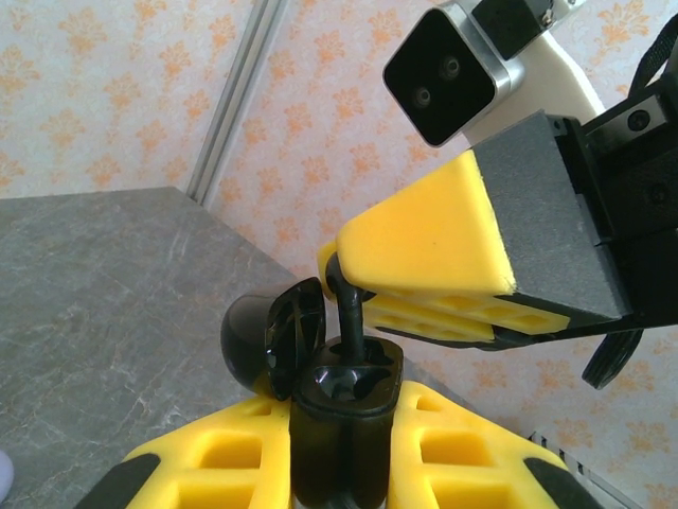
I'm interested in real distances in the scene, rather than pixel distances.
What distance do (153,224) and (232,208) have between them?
19.9 centimetres

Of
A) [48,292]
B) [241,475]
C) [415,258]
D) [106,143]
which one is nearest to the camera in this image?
[241,475]

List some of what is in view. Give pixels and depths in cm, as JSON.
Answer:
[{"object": "case", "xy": [344, 408], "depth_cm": 7.7}, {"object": "black earbud", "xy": [350, 318], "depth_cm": 9.9}]

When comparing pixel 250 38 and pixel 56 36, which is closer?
pixel 56 36

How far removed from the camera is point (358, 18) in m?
0.641

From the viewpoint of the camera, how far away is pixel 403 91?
0.570 feet

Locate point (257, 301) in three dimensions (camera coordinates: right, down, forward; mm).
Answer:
(-16, 10, 87)

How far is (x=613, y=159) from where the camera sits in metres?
0.130

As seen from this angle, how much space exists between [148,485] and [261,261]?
64.5 cm

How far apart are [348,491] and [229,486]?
0.027 m

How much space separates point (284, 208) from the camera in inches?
30.10

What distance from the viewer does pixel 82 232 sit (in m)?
0.539

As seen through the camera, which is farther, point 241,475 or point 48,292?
point 48,292

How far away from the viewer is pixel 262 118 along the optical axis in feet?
2.454

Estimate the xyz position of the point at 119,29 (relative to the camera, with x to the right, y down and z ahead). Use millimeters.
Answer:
(-274, -289, 527)

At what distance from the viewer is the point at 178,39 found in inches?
23.82

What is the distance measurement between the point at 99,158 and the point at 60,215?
0.112m

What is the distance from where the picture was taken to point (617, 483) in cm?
61.2
